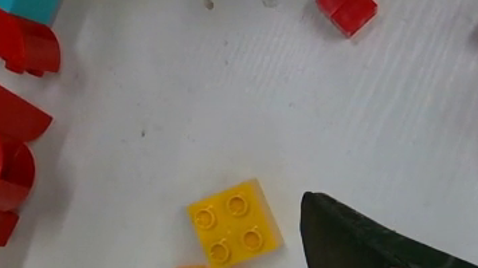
Prompt: How far into the scene is the four-stud yellow brick at x=235, y=227, counting from the camera?
A: 9 inches
B: 17 inches
C: 63 inches
D: 33 inches
Response: A

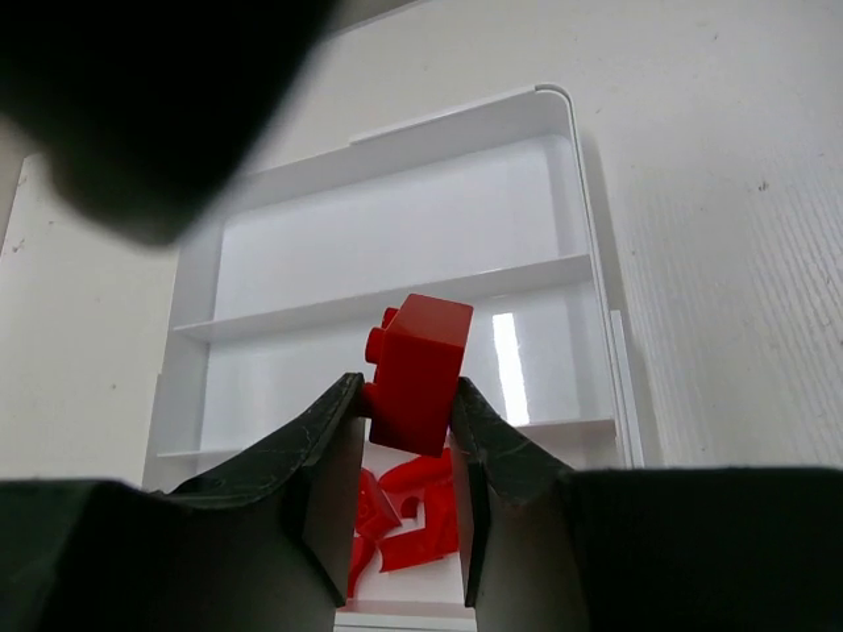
Prompt: How far into the scene is the red block at x=416, y=349, counting from the camera?
A: 5 inches
B: 8 inches
Response: A

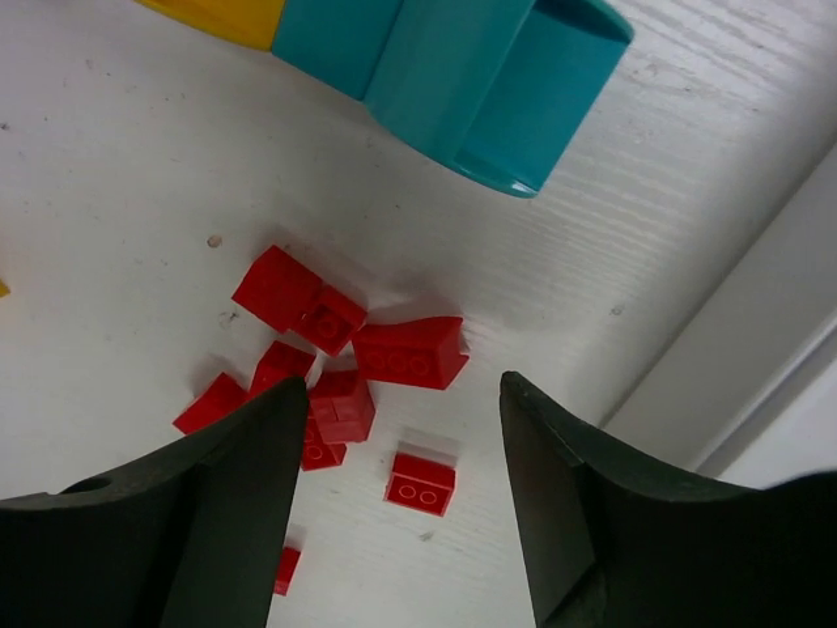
Prompt: How far into the scene is the small red lego at x=413, y=353, counting from the camera?
A: 27 inches
B: 3 inches
C: 13 inches
D: 6 inches
Response: D

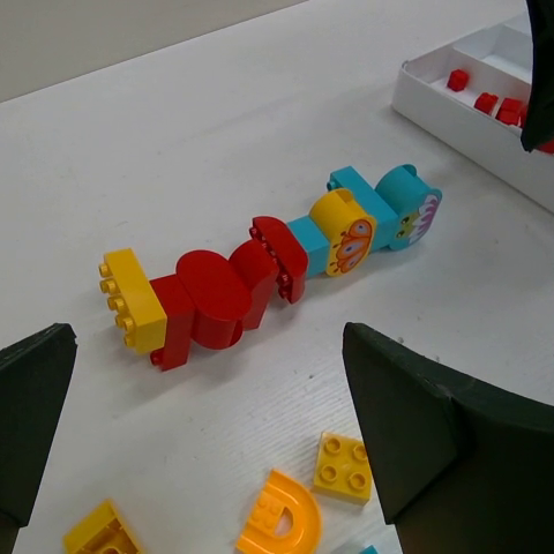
Prompt: How far into the scene is the yellow brick at x=141, y=314, counting from the camera?
A: 10 inches
B: 7 inches
Response: A

